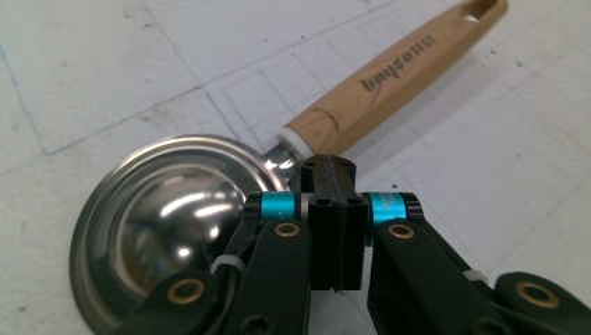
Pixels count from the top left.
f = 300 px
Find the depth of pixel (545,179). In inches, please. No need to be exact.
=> 5in
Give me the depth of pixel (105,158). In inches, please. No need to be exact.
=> 5in
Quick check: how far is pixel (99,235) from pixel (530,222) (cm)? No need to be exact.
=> 16cm
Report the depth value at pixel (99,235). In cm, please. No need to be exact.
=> 10cm
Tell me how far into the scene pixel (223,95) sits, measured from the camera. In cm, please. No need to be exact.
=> 13cm
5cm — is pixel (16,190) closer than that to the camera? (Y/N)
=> N
